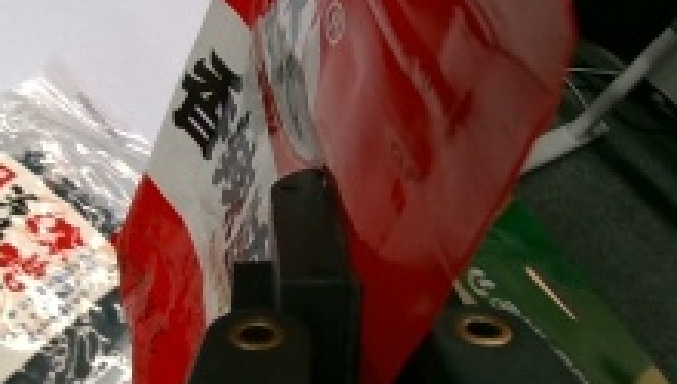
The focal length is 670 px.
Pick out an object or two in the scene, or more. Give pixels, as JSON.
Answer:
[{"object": "packet", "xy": [358, 72]}]

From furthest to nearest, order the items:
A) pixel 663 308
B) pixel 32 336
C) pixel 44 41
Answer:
pixel 663 308, pixel 44 41, pixel 32 336

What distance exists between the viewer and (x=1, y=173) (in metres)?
0.340

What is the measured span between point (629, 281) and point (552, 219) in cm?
21.5

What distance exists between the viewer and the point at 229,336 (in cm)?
7.1

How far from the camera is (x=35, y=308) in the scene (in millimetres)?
304

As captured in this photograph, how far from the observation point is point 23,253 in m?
0.318

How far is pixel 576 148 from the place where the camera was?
1.833 meters

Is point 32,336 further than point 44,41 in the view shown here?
No

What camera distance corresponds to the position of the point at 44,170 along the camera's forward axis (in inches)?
13.94

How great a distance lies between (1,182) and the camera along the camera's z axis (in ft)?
1.104

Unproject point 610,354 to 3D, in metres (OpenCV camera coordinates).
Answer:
(0.090, 0.054, 0.234)

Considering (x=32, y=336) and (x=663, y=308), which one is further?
(x=663, y=308)

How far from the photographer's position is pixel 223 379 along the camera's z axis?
0.209 feet

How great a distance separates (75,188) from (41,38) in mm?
142

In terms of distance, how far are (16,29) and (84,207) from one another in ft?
0.540

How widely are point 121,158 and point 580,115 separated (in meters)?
1.602

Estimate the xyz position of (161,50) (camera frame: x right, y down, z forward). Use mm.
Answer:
(-128, -103, 473)
